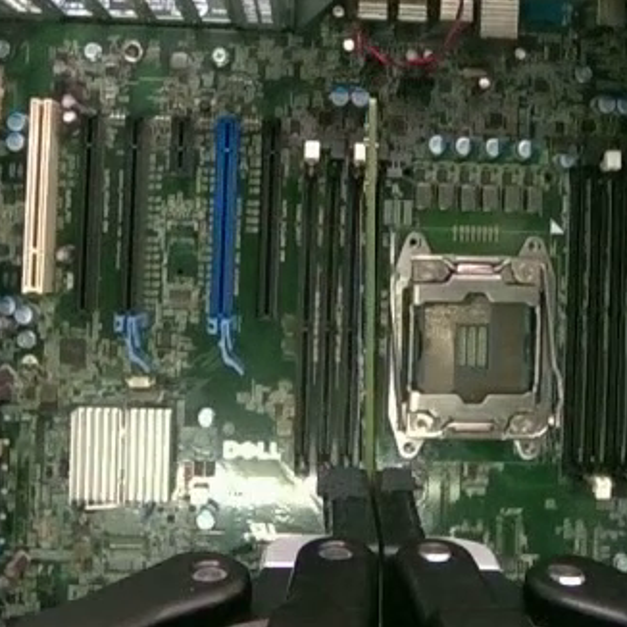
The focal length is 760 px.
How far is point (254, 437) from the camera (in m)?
0.345
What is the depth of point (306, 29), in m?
0.353
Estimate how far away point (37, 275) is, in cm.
33.0
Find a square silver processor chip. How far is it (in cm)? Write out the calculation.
Location: (472, 352)
Edge pixels: (475, 256), (475, 437)
Span in the image = 437 − 256 = 181 px
Real span ≈ 8.3 cm
Depth = focal length × real span / span in the image = 760 × 8.3 / 181 = 34.9 cm
